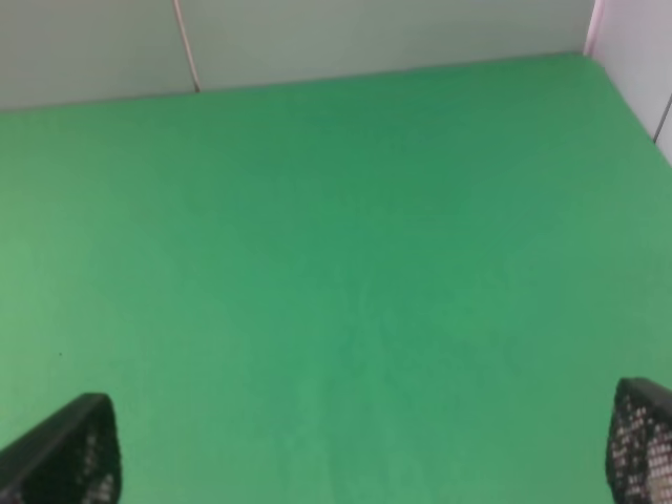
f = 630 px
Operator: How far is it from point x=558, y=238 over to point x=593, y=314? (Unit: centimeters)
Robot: 7.4
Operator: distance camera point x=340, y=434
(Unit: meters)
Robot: 0.385
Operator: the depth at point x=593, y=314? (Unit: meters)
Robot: 0.435
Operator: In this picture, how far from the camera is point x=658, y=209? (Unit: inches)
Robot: 19.8
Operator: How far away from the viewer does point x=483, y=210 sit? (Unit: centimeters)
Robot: 51.4
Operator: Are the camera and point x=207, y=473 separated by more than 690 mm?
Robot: no
